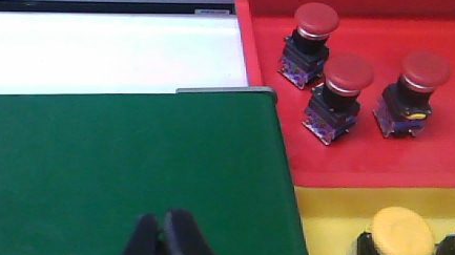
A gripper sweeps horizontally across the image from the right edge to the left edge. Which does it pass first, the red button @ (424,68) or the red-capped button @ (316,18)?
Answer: the red button
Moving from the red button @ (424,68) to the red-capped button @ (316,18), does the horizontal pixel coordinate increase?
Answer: no
